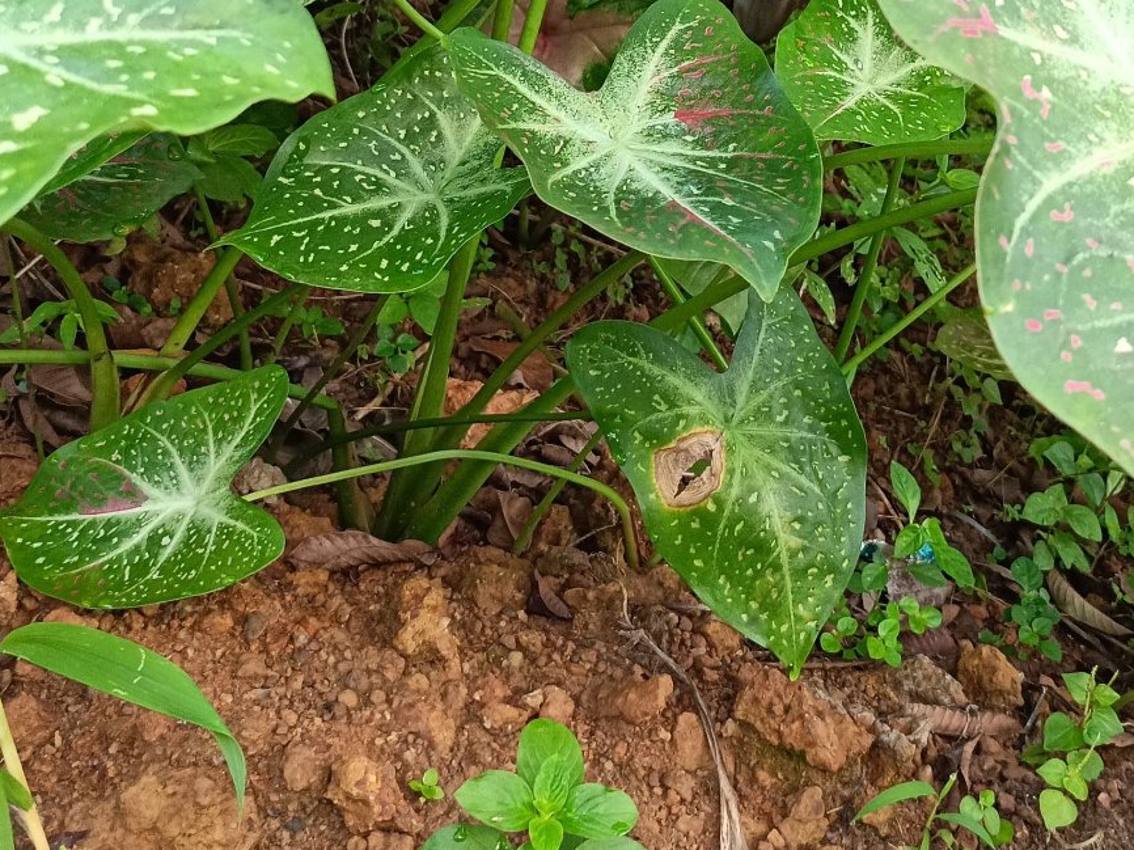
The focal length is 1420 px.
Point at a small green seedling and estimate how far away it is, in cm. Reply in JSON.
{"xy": [1074, 748], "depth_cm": 73.9}
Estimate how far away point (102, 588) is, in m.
0.614
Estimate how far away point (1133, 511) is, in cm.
94.2
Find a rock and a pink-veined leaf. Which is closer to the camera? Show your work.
Rock: at (800, 720), depth ≈ 69.8 cm
Pink-veined leaf: at (663, 139), depth ≈ 59.6 cm
Comparison: 59.6 < 69.8
Closer: pink-veined leaf
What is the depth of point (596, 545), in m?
0.807
